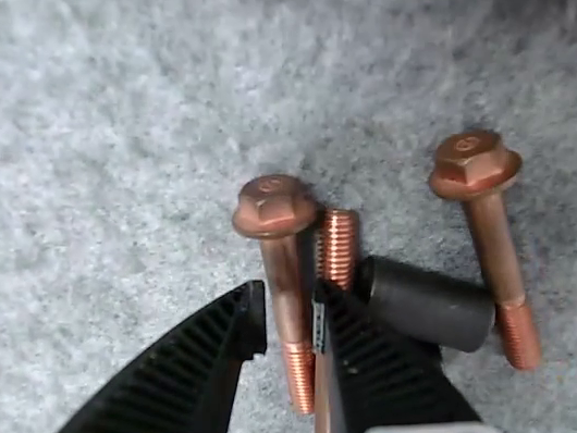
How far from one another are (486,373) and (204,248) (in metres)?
0.094

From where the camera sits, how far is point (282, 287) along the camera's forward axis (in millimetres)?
126

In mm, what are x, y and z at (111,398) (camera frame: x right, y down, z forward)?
(-32, 33, 91)

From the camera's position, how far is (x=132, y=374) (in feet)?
0.316

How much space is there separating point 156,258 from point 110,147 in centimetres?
3.2

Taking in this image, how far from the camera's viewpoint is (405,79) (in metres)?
0.117

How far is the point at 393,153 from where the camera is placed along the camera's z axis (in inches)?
4.88

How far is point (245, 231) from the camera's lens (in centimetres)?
11.8

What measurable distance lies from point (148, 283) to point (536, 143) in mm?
108

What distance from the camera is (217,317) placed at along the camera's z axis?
0.114 metres

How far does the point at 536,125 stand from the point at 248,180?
72mm

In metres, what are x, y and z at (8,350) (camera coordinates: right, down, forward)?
(-0.083, 0.040, 0.147)

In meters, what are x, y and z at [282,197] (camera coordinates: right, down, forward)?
(-0.001, -0.004, 0.116)

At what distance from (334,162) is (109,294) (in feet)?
0.240

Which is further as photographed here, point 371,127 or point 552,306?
point 552,306

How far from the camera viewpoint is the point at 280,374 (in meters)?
0.152

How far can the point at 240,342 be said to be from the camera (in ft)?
0.370

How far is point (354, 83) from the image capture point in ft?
0.384

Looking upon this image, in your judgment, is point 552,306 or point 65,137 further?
point 552,306

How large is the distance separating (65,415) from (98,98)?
0.336 ft

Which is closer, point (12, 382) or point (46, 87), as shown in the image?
point (46, 87)
